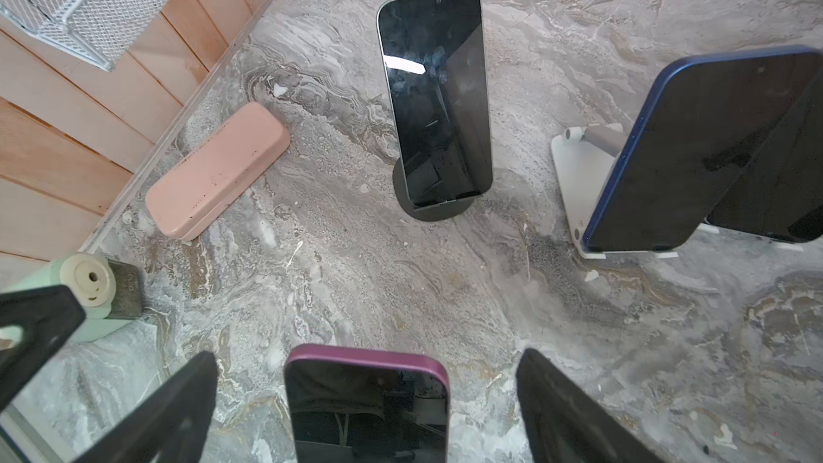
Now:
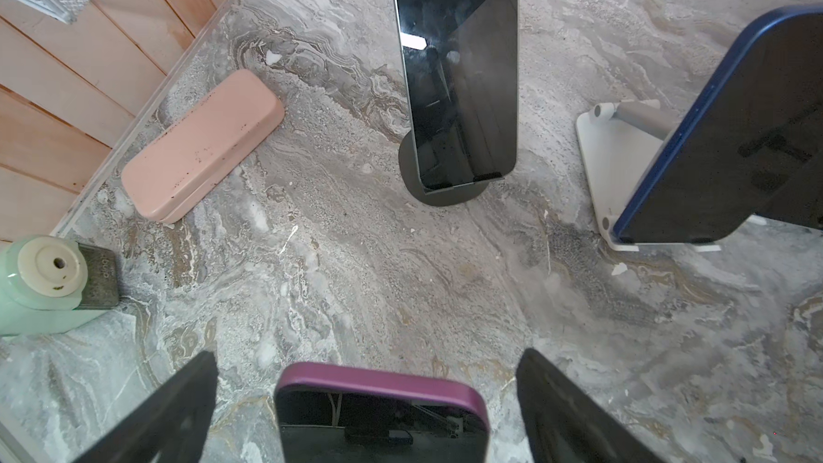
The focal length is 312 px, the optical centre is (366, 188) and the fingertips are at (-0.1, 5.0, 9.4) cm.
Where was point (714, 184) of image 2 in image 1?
[661, 198]
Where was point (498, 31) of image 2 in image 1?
[469, 71]
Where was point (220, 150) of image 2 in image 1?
[233, 174]
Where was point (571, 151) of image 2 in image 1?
[547, 170]
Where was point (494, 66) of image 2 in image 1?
[468, 100]
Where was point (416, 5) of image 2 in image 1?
[399, 53]
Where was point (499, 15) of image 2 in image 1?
[469, 59]
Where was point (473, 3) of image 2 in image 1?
[447, 51]
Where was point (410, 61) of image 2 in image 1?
[395, 98]
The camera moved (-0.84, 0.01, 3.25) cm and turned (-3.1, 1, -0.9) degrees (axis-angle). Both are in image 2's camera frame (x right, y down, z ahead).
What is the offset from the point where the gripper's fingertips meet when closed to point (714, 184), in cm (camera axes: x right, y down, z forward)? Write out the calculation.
Same point in image 1: (661, 198)
Lens distortion: small
With the camera's turn undone = (661, 198) rotated by (3.1, -1, 0.9) degrees = (651, 186)
Parallax in x = 651 - 714 = -63 px
Pixels from centre = 651 - 366 = 285 px
Depth = (focal length · move right - pixels from centre · move ahead) / parallax = (312 · (-0.84) - 285 · 3.25) / (-63) = (-262.08 - 926.25) / (-63) = -1188.33 / (-63) = 18.9 cm
Right of the camera = (x - centre x) · depth / focal length = (714 - 366) · 18.9 / 312 = 21.1 cm
Down from the camera = (y - centre y) · depth / focal length = (184 - 188) · 18.9 / 312 = -0.2 cm
From the fingertips = (right, down, depth) - fingertips = (21.1, -0.2, 18.9) - (-0.1, 5.0, 9.4) = (21.2, -5.2, 9.5) cm
Would the fingertips close on that exact spot? no
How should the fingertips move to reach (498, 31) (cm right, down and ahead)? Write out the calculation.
Same point in image 1: (469, 71)
Lens distortion: small
With the camera's turn undone = (469, 71) rotated by (3.1, -1, 0.9) degrees = (467, 54)
Parallax in x = 467 - 498 = -31 px
Pixels from centre = 467 - 366 = 101 px
Depth = (focal length · move right - pixels from centre · move ahead) / parallax = (312 · (-0.84) - 101 · 3.25) / (-31) = (-262.08 - 328.25) / (-31) = -590.33 / (-31) = 19.0 cm
Right of the camera ≈ 8.1 cm
Down from the camera ≈ -9.0 cm
From the fingertips = (right, down, depth) - fingertips = (8.1, -9.0, 19.0) - (-0.1, 5.0, 9.4) = (8.2, -14.0, 9.6) cm
Would the fingertips close on that exact spot? no
